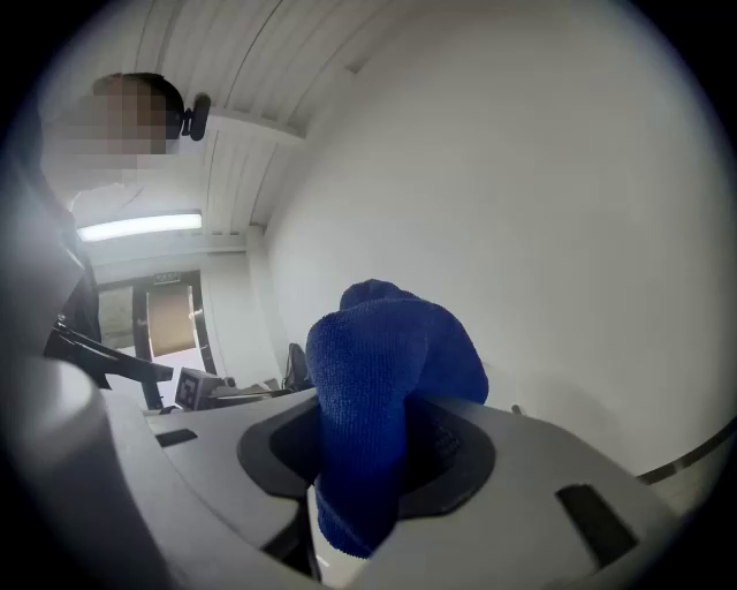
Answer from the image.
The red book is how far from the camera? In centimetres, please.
I don't see a red book.
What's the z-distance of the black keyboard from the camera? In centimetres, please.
I'd need a view that shows the black keyboard, and this one doesn't.
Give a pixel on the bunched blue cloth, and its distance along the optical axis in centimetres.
column 385, row 398, 7.1 cm
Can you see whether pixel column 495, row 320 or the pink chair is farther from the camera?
This image doesn't seem to have a pink chair in it.
